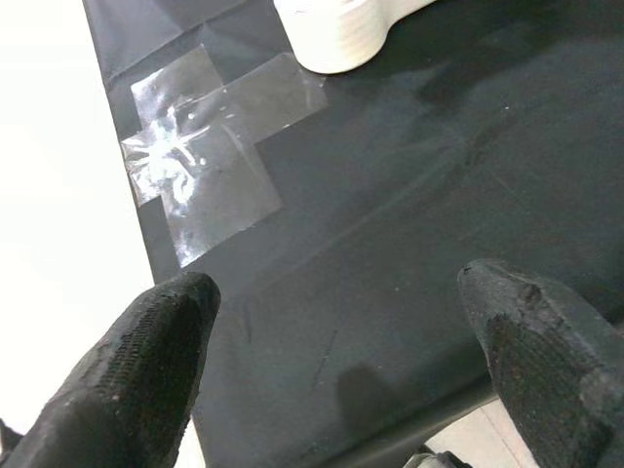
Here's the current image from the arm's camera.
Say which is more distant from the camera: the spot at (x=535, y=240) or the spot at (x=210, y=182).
The spot at (x=210, y=182)
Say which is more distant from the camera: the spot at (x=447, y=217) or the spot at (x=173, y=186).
The spot at (x=173, y=186)
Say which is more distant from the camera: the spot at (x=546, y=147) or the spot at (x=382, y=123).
The spot at (x=382, y=123)
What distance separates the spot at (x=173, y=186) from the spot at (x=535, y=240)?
19.4cm
